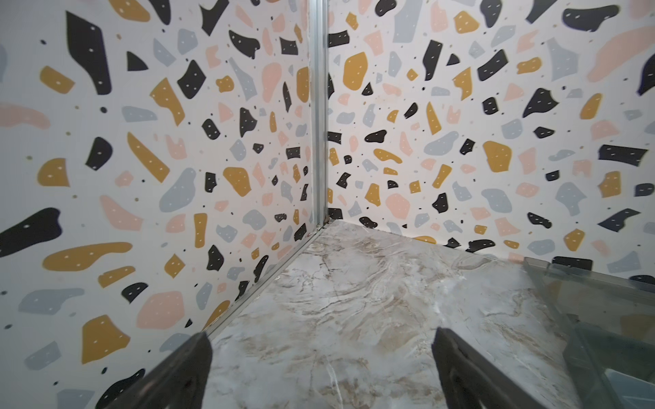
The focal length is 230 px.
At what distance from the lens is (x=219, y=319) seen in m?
0.398

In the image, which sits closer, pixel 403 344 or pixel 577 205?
pixel 403 344

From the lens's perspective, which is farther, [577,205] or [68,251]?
[577,205]

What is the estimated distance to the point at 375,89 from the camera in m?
0.480

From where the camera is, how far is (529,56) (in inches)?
14.35

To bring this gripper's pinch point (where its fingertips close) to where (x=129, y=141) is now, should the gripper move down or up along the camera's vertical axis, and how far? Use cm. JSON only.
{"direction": "up", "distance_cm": 12.5}

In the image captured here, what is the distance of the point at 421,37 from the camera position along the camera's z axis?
41.5cm

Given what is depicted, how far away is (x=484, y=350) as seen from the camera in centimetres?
29.3

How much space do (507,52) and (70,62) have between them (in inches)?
21.98

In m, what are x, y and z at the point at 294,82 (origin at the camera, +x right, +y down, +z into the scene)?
(-0.057, -0.247, 0.464)

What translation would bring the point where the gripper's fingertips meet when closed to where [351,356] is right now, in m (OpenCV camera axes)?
(0.036, 0.113, 0.194)

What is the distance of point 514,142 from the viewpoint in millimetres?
414

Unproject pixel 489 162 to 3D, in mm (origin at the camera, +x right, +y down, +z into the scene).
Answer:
(318, -94, 442)

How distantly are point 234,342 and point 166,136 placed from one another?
0.258m

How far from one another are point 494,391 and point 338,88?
0.545 metres

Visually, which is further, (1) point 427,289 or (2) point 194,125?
(1) point 427,289

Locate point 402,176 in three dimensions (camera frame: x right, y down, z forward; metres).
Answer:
(0.180, -0.082, 0.525)

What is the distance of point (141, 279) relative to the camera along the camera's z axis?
0.284 metres

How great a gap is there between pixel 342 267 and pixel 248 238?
0.185 metres

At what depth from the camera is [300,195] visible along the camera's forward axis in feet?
1.852

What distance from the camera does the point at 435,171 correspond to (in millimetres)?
490

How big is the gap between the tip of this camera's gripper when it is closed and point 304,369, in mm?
217

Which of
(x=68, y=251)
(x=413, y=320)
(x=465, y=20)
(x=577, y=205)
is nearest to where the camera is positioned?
(x=68, y=251)

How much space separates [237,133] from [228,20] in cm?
14.0

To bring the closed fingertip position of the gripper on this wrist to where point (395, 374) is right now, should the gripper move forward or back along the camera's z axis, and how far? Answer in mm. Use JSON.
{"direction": "forward", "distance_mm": 174}

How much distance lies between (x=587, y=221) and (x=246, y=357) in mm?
597

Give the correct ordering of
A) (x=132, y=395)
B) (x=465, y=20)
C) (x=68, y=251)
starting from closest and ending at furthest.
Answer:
1. (x=132, y=395)
2. (x=68, y=251)
3. (x=465, y=20)
